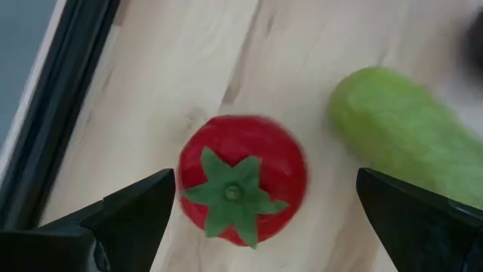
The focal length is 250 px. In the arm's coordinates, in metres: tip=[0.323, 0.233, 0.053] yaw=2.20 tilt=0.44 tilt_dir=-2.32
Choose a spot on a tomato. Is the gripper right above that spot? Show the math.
Tomato: pixel (241, 181)
Spot straight below the gripper: (266, 181)
Gap right in the picture ≈ -0.011 m
Gap up in the picture ≈ 0.000 m
Picture right, in the arm's axes = (cos(yaw), sin(yaw)) = (cos(2.20), sin(2.20)) = (-0.589, 0.808)
Picture up, in the arm's axes = (-sin(yaw), cos(yaw)) = (-0.808, -0.589)
Move = gap right × picture right + gap up × picture up = -0.011 × (-0.589, 0.808) + 0.000 × (-0.808, -0.589) = (0.006, -0.009) m
Goal = tip + move = (0.323, 0.233) + (0.006, -0.009) = (0.329, 0.224) m
Length of the move = √(0.006² + (-0.009)²) = 0.011 m
Lined up (within 0.02 m)? 0.011 < 0.02, so yes
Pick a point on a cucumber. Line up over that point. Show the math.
Cucumber: pixel (408, 132)
Spot straight below the gripper: (266, 181)
Gap right in the picture ≈ 0.071 m
Gap up in the picture ≈ 0.023 m
Picture right, in the arm's axes = (cos(yaw), sin(yaw)) = (cos(2.20), sin(2.20)) = (-0.589, 0.808)
Picture up, in the arm's axes = (-sin(yaw), cos(yaw)) = (-0.808, -0.589)
Move = gap right × picture right + gap up × picture up = 0.071 × (-0.589, 0.808) + 0.023 × (-0.808, -0.589) = (-0.060, 0.044) m
Goal = tip + move = (0.323, 0.233) + (-0.060, 0.044) = (0.263, 0.277) m
Length of the move = √((-0.060)² + 0.044²) = 0.074 m
Lined up before moving (within 0.02 m)? 0.074 ≥ 0.02, so no
